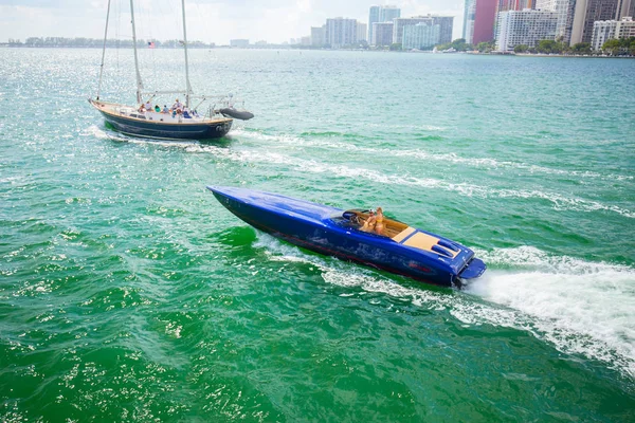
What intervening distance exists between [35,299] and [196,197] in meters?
10.1

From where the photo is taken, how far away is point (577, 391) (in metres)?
10.8

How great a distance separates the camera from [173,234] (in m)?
18.8

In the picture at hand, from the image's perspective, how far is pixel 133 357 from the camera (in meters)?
11.6

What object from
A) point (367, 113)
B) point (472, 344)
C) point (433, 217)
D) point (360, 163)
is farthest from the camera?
point (367, 113)

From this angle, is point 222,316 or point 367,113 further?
point 367,113

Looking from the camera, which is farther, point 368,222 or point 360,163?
point 360,163

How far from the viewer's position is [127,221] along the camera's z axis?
19.9 m

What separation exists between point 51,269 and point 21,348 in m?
4.34

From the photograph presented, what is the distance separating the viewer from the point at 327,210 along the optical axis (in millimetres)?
17344

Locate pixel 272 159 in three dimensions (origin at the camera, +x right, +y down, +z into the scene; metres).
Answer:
(-2.94, -3.42, 30.34)

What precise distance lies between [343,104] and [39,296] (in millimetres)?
45687

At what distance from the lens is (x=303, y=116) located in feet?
151

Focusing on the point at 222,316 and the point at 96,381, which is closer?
the point at 96,381

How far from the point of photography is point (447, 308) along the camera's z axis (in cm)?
1388

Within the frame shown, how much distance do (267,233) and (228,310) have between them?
193 inches

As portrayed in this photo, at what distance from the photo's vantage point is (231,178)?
26.3 metres

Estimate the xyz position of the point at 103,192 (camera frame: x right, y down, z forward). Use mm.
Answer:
(-10807, -934, 23438)

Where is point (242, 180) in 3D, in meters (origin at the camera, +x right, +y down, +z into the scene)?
(-4.17, -1.74, 25.97)

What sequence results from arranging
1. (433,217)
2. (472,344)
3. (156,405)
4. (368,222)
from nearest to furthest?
1. (156,405)
2. (472,344)
3. (368,222)
4. (433,217)

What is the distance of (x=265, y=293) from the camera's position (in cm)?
1471

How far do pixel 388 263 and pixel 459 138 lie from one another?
76.6 ft

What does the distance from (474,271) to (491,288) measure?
718mm
